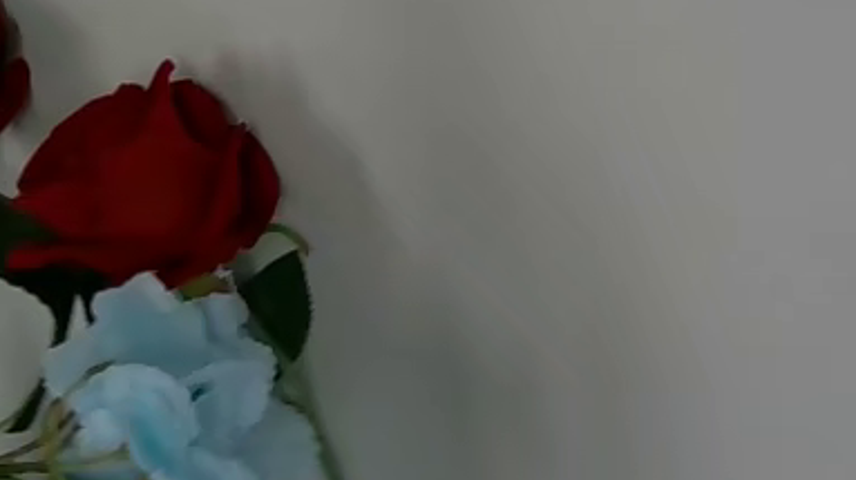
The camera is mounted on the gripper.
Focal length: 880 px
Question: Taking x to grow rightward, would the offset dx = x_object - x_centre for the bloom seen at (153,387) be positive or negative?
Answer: negative

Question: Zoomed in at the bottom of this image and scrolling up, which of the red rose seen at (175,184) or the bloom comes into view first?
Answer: the bloom

